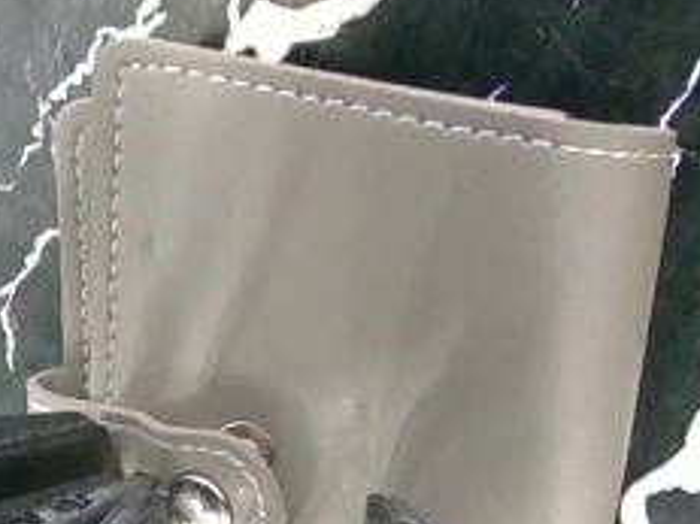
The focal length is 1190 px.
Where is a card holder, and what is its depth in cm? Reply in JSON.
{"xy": [340, 289], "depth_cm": 14.9}
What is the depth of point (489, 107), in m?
0.14
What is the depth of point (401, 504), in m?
0.14
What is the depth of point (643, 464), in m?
0.16
